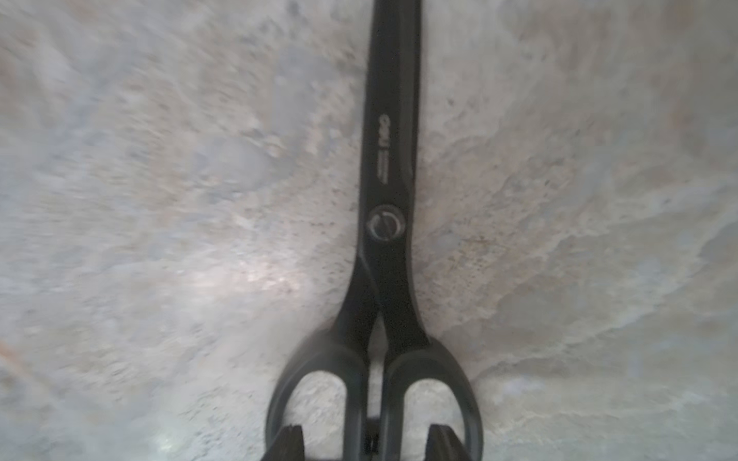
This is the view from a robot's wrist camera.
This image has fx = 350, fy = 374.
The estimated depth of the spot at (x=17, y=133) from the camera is 9.3 cm.
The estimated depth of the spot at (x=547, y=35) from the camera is 7.9 cm.
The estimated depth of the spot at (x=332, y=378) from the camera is 11.4 cm.
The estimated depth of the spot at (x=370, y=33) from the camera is 8.1 cm.
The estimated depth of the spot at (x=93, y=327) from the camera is 11.3 cm.
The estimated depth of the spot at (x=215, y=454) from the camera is 13.0 cm.
